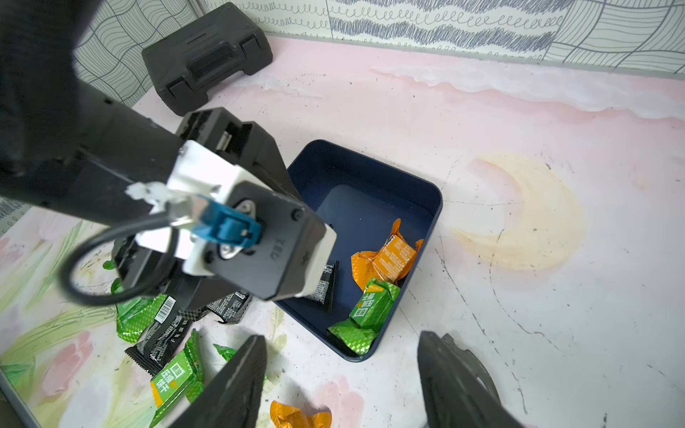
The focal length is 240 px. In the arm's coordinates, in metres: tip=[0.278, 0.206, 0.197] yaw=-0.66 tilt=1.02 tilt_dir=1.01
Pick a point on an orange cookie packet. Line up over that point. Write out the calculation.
Orange cookie packet: pixel (389, 263)
Going straight down, the gripper lands at: (363, 358)
Offset right in the image ≈ 0.031 m
Offset up in the image ≈ 0.086 m
Image right, in the arm's axes = (cos(yaw), sin(yaw)) = (cos(-0.66), sin(-0.66)) = (0.790, -0.613)
Image up, in the arm's axes = (-sin(yaw), cos(yaw)) = (0.613, 0.790)
Move = offset right · image right + offset up · image up = 0.031 · (0.790, -0.613) + 0.086 · (0.613, 0.790) = (0.077, 0.049) m
Target = tip + move = (0.278, 0.206) + (0.077, 0.049) = (0.355, 0.255) m
Length of the move = √(0.077² + 0.049²) = 0.091 m
Lined up before the move (within 0.02 m)? 0.091 ≥ 0.02, so no
